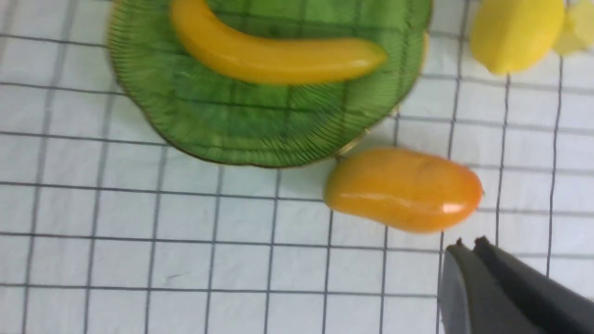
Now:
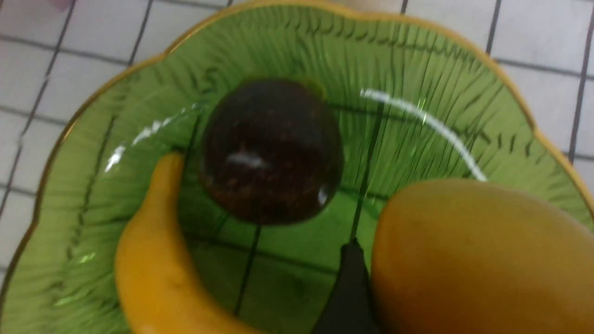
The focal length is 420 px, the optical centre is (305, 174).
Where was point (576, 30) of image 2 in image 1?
out of view
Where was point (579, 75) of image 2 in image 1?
out of view
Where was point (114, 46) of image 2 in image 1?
out of view
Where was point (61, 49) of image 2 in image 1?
out of view
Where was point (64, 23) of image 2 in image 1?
out of view
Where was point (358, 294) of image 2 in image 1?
on the gripper
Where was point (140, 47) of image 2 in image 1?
out of view
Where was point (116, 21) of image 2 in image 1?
out of view
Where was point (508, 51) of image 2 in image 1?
out of view
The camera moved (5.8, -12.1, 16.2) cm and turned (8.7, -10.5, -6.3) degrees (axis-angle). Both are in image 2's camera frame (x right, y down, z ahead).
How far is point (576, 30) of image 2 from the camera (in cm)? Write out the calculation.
Same point in image 1: out of view, so can't triangulate
Depth by eye ≈ 18.7 cm
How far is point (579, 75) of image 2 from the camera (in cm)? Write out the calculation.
Same point in image 1: out of view, so can't triangulate
Depth by eye ≈ 18.2 cm
